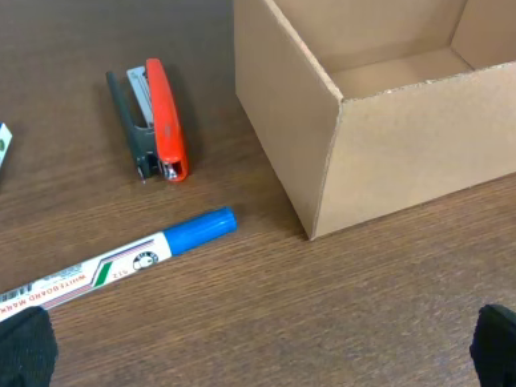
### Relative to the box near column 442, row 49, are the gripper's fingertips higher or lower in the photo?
Lower

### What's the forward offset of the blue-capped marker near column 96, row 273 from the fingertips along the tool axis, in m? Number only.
0.099

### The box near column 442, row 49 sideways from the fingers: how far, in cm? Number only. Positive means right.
14.3

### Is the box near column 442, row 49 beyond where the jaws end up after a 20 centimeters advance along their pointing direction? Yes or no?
Yes

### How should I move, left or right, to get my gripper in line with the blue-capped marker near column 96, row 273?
left

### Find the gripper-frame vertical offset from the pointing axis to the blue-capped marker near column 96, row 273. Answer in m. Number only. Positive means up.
-0.065

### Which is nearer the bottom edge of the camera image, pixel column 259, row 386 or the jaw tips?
Pixel column 259, row 386

